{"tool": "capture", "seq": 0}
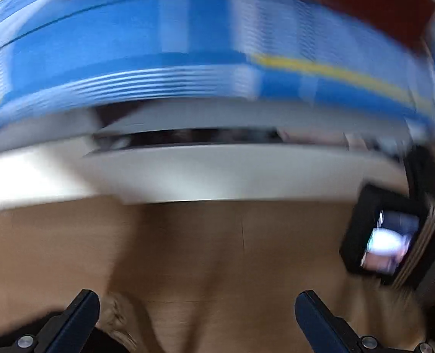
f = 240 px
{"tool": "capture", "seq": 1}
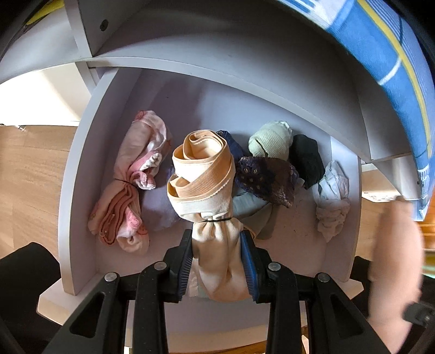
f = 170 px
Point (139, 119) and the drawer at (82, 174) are 9.1 centimetres apart.
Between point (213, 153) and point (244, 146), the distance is 15.0 centimetres.
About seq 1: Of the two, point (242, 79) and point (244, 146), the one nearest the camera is point (242, 79).
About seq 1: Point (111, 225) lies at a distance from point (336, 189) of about 34.7 centimetres.
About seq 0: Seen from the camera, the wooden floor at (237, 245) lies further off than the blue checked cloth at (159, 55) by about 36.4 centimetres.
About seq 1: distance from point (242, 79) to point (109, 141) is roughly 17.8 centimetres
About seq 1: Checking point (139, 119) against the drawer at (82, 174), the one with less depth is the drawer at (82, 174).
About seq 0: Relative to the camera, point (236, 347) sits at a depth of 38.9 centimetres.
